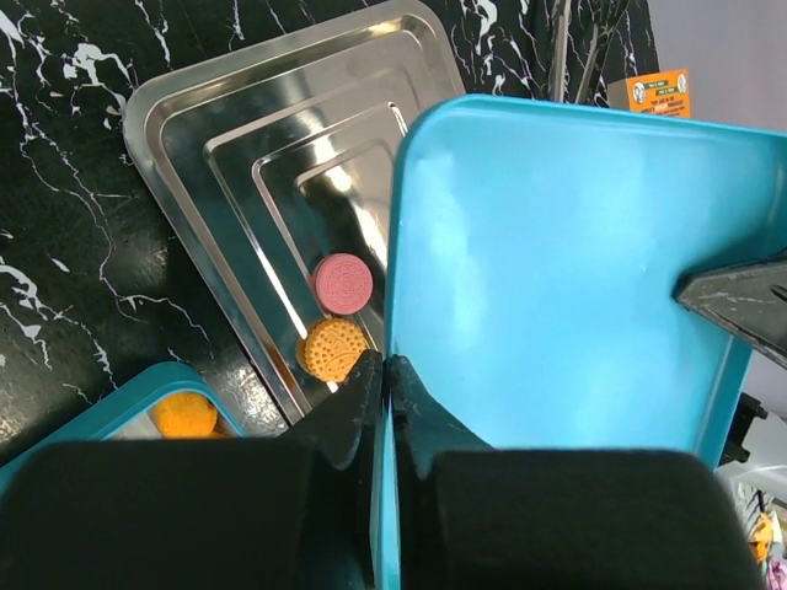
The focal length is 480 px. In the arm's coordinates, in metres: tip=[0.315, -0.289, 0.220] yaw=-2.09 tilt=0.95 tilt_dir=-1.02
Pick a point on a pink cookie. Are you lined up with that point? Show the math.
Pink cookie: pixel (342, 277)
Where the gripper would land if lowered vertically: (222, 308)
Error right in the image ≈ 0.087 m
Error up in the image ≈ 0.020 m
Image right, in the arm's axes = (cos(yaw), sin(yaw)) = (cos(-2.09), sin(-2.09)) = (-0.496, -0.868)
Image up, in the arm's axes = (-sin(yaw), cos(yaw)) = (0.868, -0.496)
Move = error right * image right + error up * image up = 0.087 * (-0.496, -0.868) + 0.020 * (0.868, -0.496) = (-0.026, -0.085) m
Target = tip + move = (0.315, -0.289) + (-0.026, -0.085) = (0.289, -0.374) m
Length of the move = sqrt((-0.026)^2 + (-0.085)^2) = 0.089 m
Lined up (within 0.02 m)? 0.089 >= 0.02, so no
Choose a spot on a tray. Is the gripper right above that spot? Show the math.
Tray: pixel (263, 146)
Where the gripper would land if lowered vertically: (222, 308)
Error right in the image ≈ 0.029 m
Error up in the image ≈ 0.109 m
Image right, in the arm's axes = (cos(yaw), sin(yaw)) = (cos(-2.09), sin(-2.09)) = (-0.496, -0.868)
Image up, in the arm's axes = (-sin(yaw), cos(yaw)) = (0.868, -0.496)
Move = error right * image right + error up * image up = 0.029 * (-0.496, -0.868) + 0.109 * (0.868, -0.496) = (0.080, -0.079) m
Target = tip + move = (0.315, -0.289) + (0.080, -0.079) = (0.395, -0.368) m
Length of the move = sqrt(0.080^2 + (-0.079)^2) = 0.112 m
Lined up (within 0.02 m)? 0.112 >= 0.02, so no
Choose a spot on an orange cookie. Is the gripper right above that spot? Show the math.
Orange cookie: pixel (335, 344)
Where the gripper would land if lowered vertically: (222, 308)
Error right in the image ≈ 0.079 m
Error up in the image ≈ -0.030 m
Image right, in the arm's axes = (cos(yaw), sin(yaw)) = (cos(-2.09), sin(-2.09)) = (-0.496, -0.868)
Image up, in the arm's axes = (-sin(yaw), cos(yaw)) = (0.868, -0.496)
Move = error right * image right + error up * image up = 0.079 * (-0.496, -0.868) + (-0.030) * (0.868, -0.496) = (-0.065, -0.054) m
Target = tip + move = (0.315, -0.289) + (-0.065, -0.054) = (0.250, -0.343) m
Length of the move = sqrt((-0.065)^2 + (-0.054)^2) = 0.085 m
Lined up (within 0.02 m)? 0.085 >= 0.02, so no
